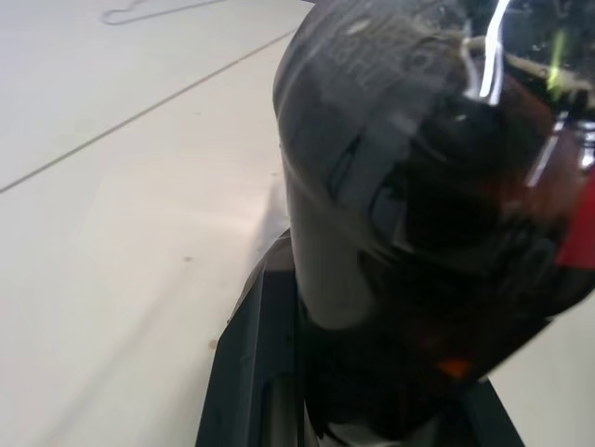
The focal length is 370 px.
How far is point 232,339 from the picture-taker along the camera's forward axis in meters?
0.063

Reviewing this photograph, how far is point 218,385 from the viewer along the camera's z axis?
0.192 feet

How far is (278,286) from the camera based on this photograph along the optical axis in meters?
0.068
